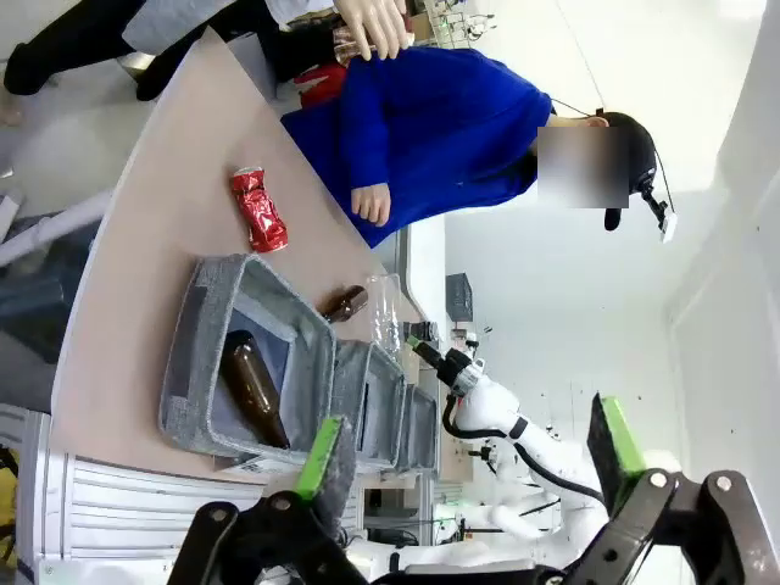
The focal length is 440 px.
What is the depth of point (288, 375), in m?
0.69
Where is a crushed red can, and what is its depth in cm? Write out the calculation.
Location: (248, 183)
Endpoints: (242, 215), (273, 204)
Size in the image = sqrt((273 - 242)**2 + (215 - 204)**2) = 33 px
Physical size ~ 4.8 cm
Depth = focal length * physical size / size in the image = 440 * 4.8 / 33 = 64.0 cm
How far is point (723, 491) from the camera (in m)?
0.07
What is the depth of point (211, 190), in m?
0.55
